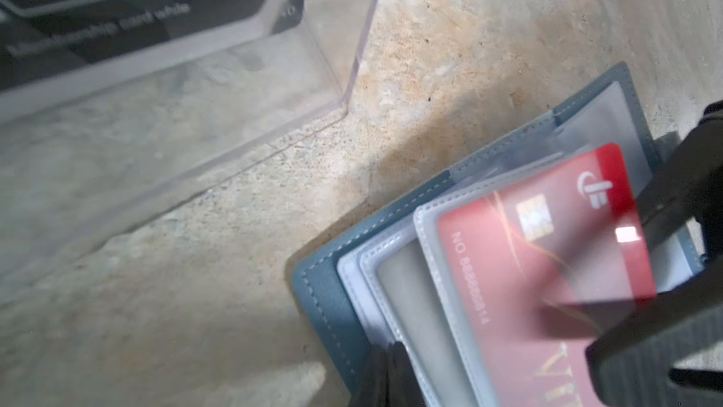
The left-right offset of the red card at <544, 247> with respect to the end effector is 2 inches to the right.
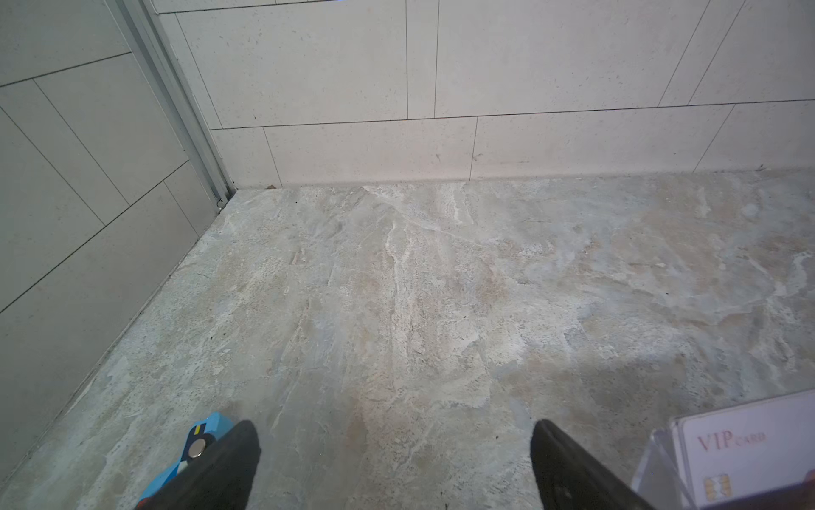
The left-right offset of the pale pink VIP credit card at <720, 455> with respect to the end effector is 6 inches to the right.
